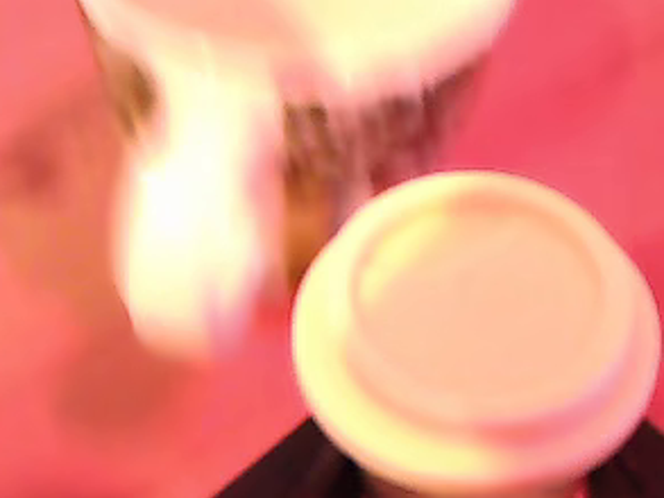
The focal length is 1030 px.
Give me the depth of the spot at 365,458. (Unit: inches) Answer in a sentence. The estimated depth of the spot at 365,458 from the camera is 3.6 inches.
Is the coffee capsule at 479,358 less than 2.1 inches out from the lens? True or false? false
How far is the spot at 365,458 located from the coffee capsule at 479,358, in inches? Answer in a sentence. The distance separating the spot at 365,458 and the coffee capsule at 479,358 is roughly 0.5 inches.
